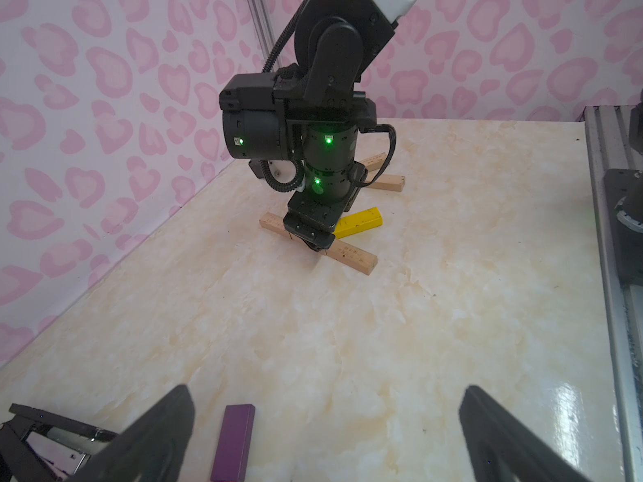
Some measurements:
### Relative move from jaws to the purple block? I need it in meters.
0.090 m left, 0.203 m down and 0.080 m forward.

